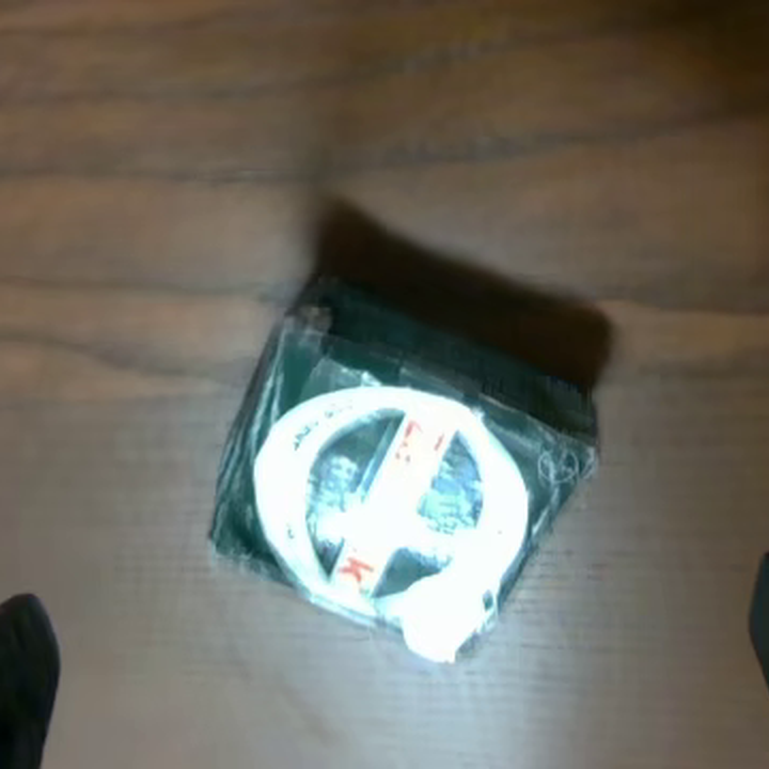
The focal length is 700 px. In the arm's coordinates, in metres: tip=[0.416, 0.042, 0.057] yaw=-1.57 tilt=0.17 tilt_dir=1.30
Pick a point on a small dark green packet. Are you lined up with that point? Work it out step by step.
Small dark green packet: at (409, 462)
Going straight down, the gripper lands at: (417, 479)
Offset right in the image ≈ -0.001 m
Offset up in the image ≈ 0.004 m
Image right, in the arm's axes = (cos(yaw), sin(yaw)) = (cos(-1.57), sin(-1.57)) = (0.001, -1.000)
Image up, in the arm's axes = (-sin(yaw), cos(yaw)) = (1.000, 0.001)
Move = offset right * image right + offset up * image up = -0.001 * (0.001, -1.000) + 0.004 * (1.000, 0.001) = (0.004, 0.001) m
Goal = tip + move = (0.416, 0.042) + (0.004, 0.001) = (0.420, 0.043) m
Length of the move = sqrt(0.004^2 + 0.001^2) = 0.004 m
Lined up (within 0.02 m)? 0.004 < 0.02, so yes
